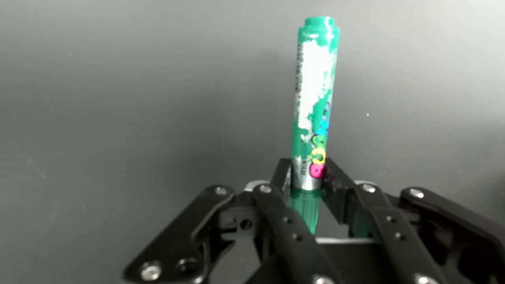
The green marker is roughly 0.017m across.
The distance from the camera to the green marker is 0.139m.
